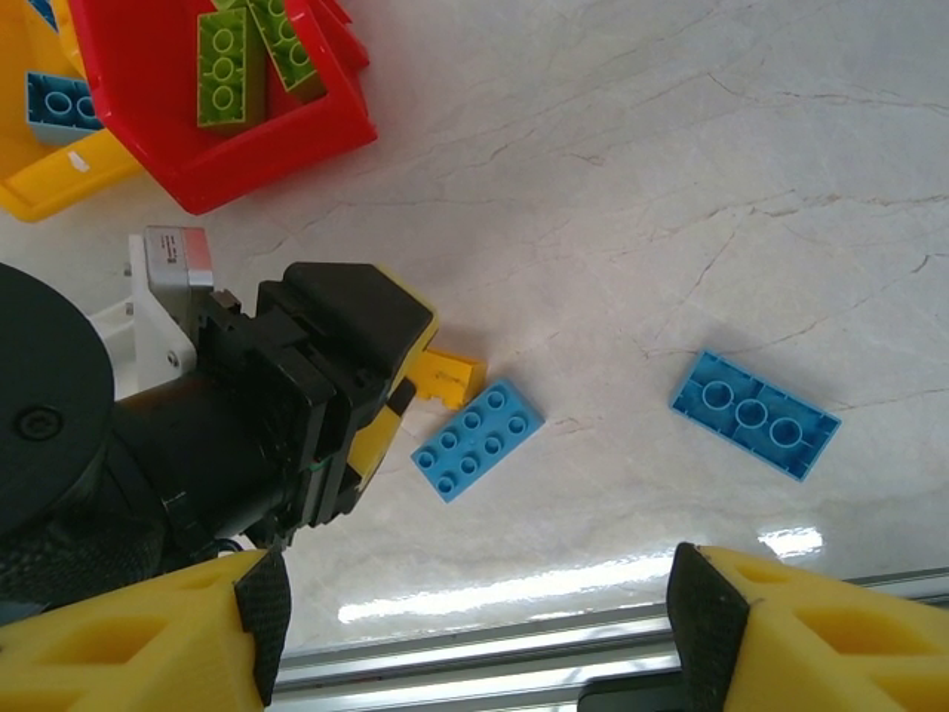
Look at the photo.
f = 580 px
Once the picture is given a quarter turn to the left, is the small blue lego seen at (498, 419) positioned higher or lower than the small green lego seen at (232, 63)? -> Higher.
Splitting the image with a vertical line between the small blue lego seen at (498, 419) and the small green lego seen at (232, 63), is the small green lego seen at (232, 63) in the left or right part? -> Left.
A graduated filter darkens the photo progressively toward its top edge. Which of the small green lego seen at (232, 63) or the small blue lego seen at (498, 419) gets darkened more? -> The small green lego.
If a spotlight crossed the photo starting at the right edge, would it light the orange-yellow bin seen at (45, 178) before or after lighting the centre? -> After.
